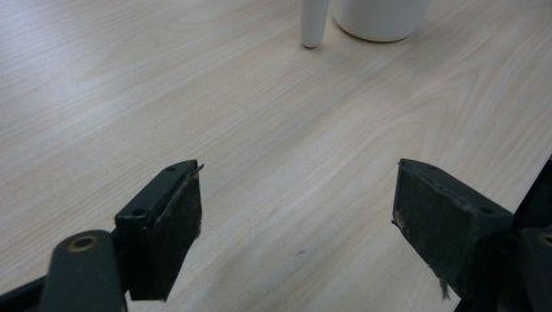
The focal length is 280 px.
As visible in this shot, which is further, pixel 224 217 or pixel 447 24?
pixel 447 24

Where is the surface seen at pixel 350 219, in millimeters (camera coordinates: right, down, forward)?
(36, 30, 137)

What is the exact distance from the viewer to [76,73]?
196 millimetres

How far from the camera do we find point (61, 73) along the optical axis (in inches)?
7.72

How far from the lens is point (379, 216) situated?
0.137 metres

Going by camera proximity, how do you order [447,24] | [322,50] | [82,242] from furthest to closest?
[447,24]
[322,50]
[82,242]

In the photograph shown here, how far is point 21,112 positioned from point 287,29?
0.630ft

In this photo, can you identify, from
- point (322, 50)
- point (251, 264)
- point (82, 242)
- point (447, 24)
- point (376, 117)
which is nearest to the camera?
point (82, 242)

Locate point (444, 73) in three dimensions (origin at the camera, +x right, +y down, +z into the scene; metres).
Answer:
(0.120, -0.059, 0.200)

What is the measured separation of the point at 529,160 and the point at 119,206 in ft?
0.728

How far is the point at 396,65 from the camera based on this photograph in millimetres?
205

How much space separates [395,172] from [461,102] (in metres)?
0.079

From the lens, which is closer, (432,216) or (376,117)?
(432,216)

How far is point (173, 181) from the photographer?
81mm

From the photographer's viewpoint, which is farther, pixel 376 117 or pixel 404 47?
pixel 404 47

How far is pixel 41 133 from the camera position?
165 millimetres

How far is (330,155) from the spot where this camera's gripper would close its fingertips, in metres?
0.050

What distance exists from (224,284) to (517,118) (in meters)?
0.198

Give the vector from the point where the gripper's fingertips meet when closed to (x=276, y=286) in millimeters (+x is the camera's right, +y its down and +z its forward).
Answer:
(-9, 48, 5)

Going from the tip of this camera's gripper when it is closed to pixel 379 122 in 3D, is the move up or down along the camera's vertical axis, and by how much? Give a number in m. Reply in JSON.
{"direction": "up", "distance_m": 0.028}

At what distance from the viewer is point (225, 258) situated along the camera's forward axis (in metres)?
0.125

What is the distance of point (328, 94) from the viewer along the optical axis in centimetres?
18.6

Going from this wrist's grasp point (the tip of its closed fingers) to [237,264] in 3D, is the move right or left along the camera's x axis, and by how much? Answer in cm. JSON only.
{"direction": "left", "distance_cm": 2.7}

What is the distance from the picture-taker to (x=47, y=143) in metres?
0.160

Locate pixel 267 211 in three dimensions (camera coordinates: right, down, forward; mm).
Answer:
(-4, 27, 138)

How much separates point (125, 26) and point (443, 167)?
0.838 ft

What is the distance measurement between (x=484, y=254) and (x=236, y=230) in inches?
3.77
